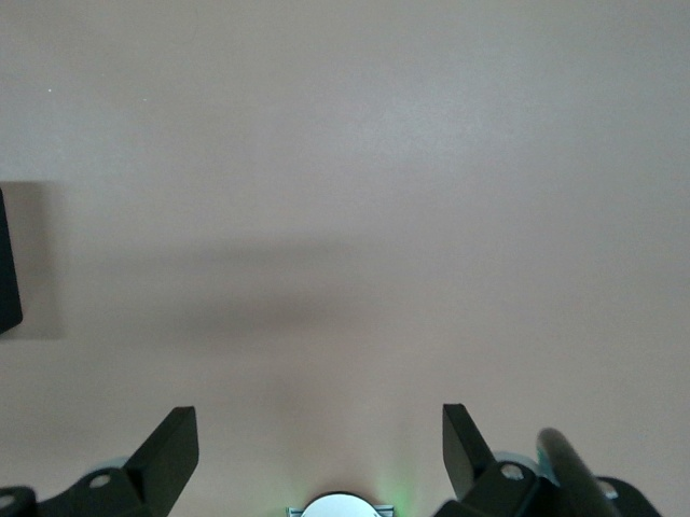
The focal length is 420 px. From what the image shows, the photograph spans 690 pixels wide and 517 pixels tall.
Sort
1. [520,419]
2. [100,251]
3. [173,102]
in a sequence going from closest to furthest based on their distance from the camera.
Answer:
[173,102]
[100,251]
[520,419]

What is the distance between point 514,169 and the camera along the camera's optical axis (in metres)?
0.61

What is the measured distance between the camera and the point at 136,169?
618 millimetres

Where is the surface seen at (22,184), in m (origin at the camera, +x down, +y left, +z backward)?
(-0.114, 0.493, -0.625)

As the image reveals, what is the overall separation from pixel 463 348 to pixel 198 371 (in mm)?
429

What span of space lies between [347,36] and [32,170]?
507mm

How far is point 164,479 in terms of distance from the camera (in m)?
0.12

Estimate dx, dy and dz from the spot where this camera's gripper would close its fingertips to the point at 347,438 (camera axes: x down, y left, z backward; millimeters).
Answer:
(242, -11, -536)

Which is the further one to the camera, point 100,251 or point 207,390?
point 207,390

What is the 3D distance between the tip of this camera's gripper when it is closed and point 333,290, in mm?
485

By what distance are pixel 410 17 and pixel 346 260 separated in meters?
0.35

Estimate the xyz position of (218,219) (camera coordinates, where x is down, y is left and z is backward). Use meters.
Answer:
(-0.062, 0.196, -0.630)

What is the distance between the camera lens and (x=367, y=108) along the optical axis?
1.949 feet

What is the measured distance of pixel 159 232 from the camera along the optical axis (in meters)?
0.64

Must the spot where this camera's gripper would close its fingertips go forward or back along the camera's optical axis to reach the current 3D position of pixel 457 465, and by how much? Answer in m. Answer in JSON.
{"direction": "back", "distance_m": 0.033}

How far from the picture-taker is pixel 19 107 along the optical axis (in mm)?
603

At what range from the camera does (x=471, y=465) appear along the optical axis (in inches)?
4.51

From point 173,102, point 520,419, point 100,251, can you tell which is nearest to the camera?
point 173,102

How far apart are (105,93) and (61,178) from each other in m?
0.14

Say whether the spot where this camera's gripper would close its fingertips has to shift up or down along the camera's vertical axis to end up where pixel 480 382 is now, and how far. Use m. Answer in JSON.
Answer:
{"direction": "down", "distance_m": 0.140}

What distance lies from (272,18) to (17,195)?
1.526 ft

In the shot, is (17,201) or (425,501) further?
(425,501)

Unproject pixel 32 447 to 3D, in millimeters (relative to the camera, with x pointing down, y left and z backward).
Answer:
(325, 545, -716)

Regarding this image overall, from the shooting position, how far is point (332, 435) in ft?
2.29

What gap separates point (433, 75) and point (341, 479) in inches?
26.22

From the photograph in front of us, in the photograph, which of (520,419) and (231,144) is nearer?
(231,144)

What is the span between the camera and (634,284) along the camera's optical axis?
636 millimetres
